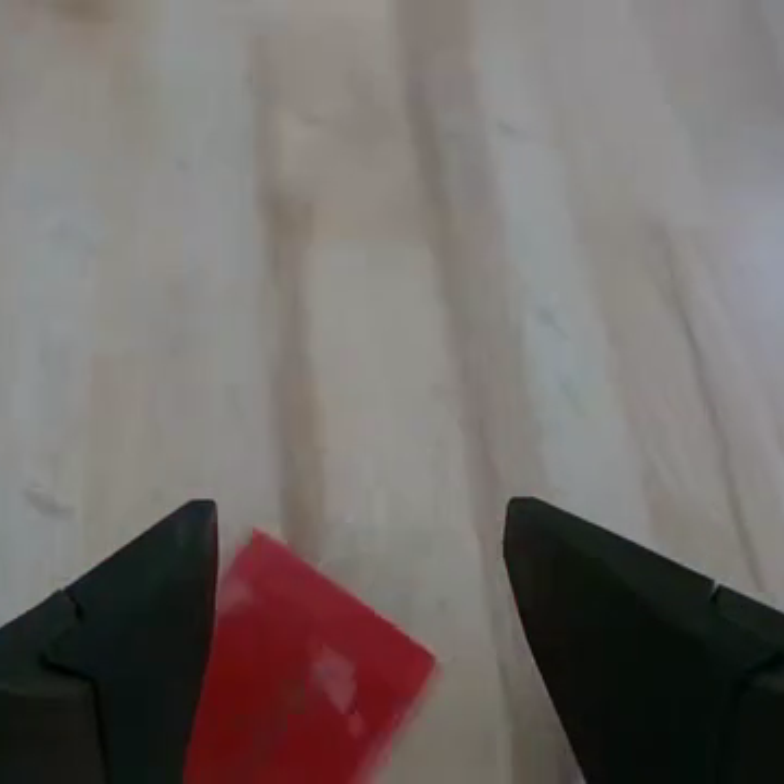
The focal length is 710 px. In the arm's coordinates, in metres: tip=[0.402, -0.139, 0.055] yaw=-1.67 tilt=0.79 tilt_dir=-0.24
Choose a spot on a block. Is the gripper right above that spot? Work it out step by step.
Block: at (303, 667)
Spot straight below the gripper: (322, 565)
Error right in the picture ≈ -0.003 m
Error up in the picture ≈ -0.019 m
Picture right, in the arm's axes = (cos(yaw), sin(yaw)) = (cos(-1.67), sin(-1.67)) = (-0.099, -0.995)
Picture up, in the arm's axes = (-sin(yaw), cos(yaw)) = (0.995, -0.099)
Move = error right * picture right + error up * picture up = -0.003 * (-0.099, -0.995) + (-0.019) * (0.995, -0.099) = (-0.019, 0.005) m
Goal = tip + move = (0.402, -0.139) + (-0.019, 0.005) = (0.383, -0.134) m
Length of the move = sqrt((-0.019)^2 + 0.005^2) = 0.01965 m
Lined up (within 0.02 m)? 0.01965 < 0.02, so yes
